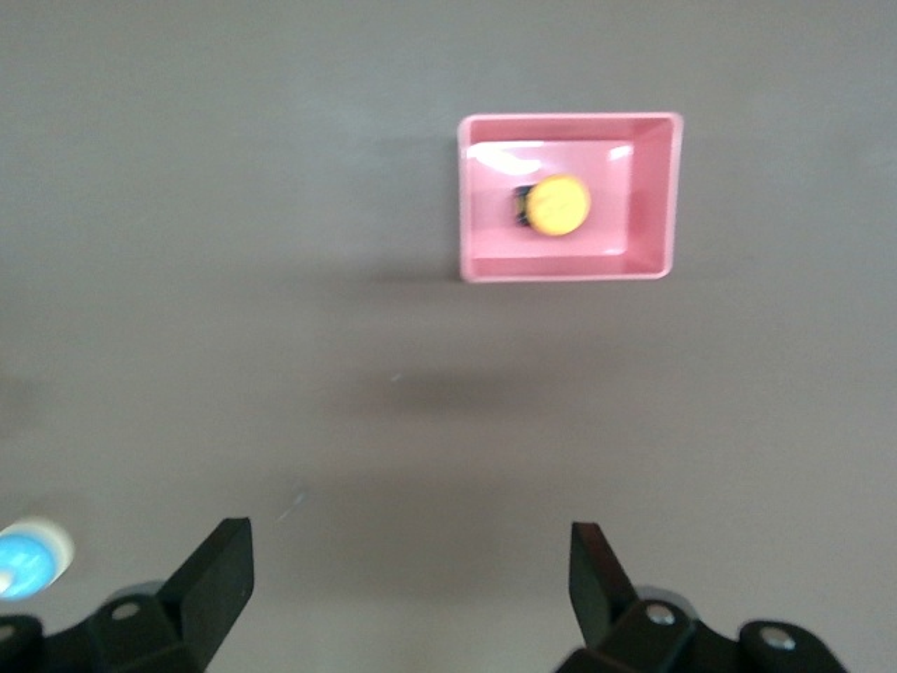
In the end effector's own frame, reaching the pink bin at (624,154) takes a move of 14.9 centimetres to the right, 17.3 centimetres up and 28.1 centimetres forward.
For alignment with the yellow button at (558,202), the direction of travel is right.
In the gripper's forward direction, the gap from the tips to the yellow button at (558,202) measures 20.6 centimetres.
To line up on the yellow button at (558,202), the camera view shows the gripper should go up.
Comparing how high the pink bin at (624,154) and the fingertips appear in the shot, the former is higher.
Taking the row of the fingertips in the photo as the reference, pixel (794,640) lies below it.
